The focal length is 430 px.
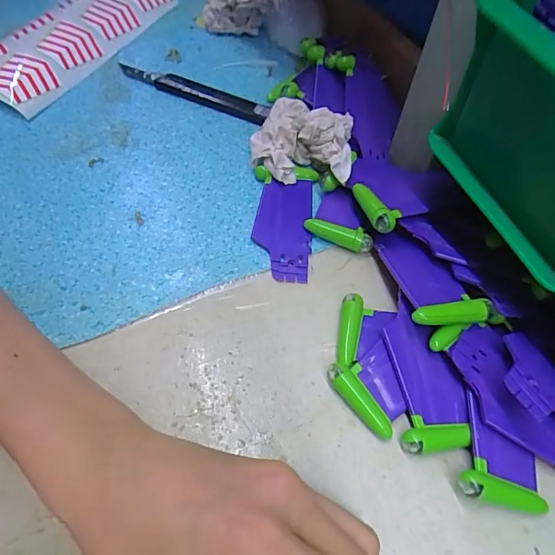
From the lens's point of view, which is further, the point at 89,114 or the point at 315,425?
the point at 89,114

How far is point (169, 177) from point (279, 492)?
0.741ft

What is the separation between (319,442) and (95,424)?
107mm

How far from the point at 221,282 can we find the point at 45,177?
0.15 m

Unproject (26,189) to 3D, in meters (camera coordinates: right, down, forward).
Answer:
(-0.172, -0.060, 0.294)

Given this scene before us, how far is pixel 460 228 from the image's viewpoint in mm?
260

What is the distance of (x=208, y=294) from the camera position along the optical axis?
25.9cm

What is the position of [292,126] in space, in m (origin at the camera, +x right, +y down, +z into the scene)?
(0.011, -0.106, 0.300)

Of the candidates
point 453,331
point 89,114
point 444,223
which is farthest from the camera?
point 89,114

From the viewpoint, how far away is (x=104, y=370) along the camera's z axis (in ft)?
0.76

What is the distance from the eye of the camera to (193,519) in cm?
15.1

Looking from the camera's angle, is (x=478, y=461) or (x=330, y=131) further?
(x=330, y=131)

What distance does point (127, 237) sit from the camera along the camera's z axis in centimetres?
27.8

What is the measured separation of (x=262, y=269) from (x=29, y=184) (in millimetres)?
174

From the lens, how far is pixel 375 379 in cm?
22.8

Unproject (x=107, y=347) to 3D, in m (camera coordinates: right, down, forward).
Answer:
(-0.095, 0.039, 0.239)

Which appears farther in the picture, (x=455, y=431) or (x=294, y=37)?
(x=294, y=37)

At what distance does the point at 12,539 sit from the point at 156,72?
1.083 feet

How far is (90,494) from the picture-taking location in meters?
0.16

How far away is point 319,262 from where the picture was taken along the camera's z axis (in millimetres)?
277

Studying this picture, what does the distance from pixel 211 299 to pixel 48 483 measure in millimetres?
123

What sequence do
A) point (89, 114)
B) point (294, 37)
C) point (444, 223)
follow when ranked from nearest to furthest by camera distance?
point (444, 223), point (89, 114), point (294, 37)

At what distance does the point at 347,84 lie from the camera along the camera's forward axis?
32.2 cm
